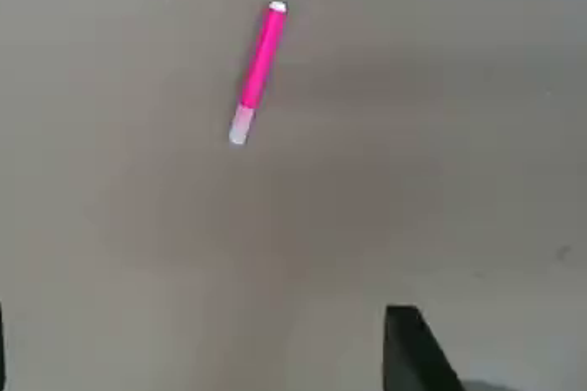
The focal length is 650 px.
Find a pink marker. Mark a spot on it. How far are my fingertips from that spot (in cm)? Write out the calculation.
Where the fingertips would meet: pixel (197, 315), depth ≈ 15.6 cm
Pink marker: pixel (275, 12), depth ≈ 55.8 cm
Ahead = object depth - fingertip depth = 55.8 - 15.6 = 40.2 cm
Right of the fingertips ≈ 4.5 cm
Down from the fingertips ≈ -13.0 cm
Total distance = √(ahead² + right² + down²) = √(40.2² + 4.5² + (-13.0)²) = 42.5 cm
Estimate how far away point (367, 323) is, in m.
0.666
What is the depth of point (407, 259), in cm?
64.7
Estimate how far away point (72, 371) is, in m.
0.660
